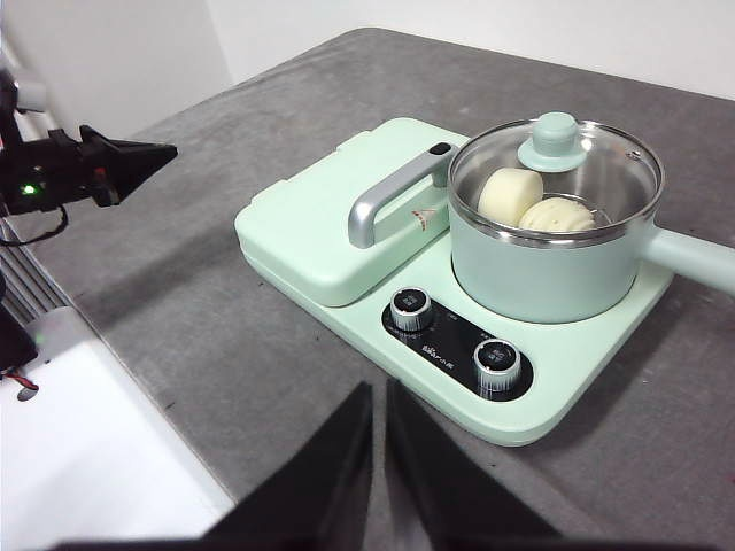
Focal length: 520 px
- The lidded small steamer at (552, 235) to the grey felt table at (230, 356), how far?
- 319 mm or so.
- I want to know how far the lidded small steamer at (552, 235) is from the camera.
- That's 349 mm.
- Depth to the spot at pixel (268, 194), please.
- It's 539 mm away.
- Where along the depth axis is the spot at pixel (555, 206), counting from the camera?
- Its depth is about 406 mm.
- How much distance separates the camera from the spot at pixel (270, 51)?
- The spot at pixel (270, 51) sits about 1450 mm away.
